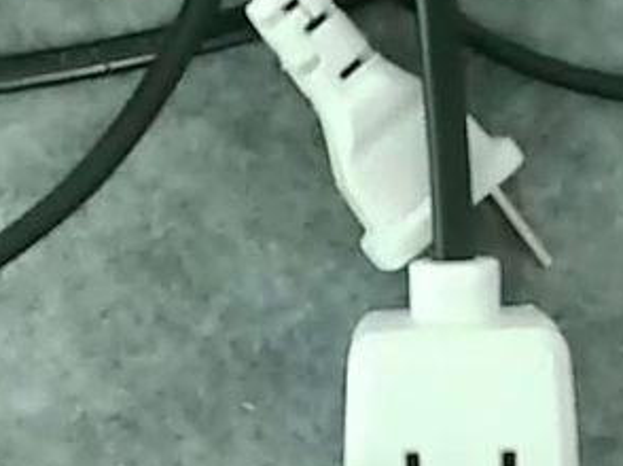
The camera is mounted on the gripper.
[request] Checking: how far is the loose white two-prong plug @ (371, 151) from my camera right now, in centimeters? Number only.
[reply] 12.7
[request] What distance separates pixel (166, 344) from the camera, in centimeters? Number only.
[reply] 14.1
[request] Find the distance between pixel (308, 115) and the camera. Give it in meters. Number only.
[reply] 0.140
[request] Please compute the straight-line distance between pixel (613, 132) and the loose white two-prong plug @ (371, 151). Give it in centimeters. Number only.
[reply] 3.8
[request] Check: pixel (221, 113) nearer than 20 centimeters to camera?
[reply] Yes.
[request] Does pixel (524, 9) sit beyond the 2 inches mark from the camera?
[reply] Yes.
